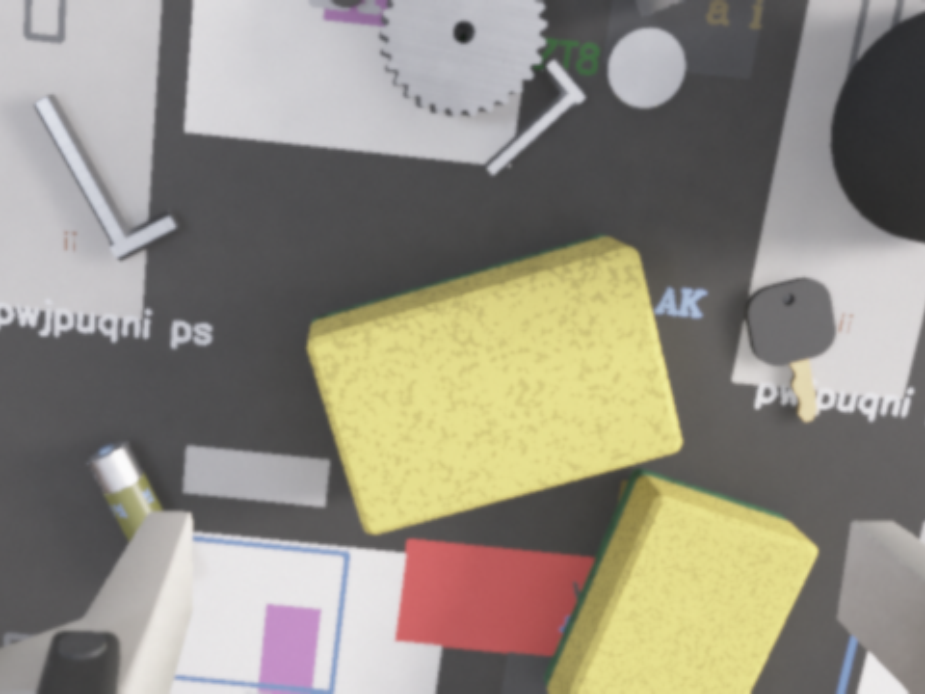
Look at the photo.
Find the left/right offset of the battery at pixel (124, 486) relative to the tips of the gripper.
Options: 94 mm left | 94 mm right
94 mm left
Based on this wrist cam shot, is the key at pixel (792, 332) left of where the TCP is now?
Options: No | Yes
No
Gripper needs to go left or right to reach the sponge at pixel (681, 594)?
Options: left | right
right
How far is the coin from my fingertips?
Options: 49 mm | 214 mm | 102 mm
214 mm
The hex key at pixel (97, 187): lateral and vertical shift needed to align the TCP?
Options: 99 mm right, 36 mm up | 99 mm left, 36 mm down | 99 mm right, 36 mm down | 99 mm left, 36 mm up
99 mm left, 36 mm up
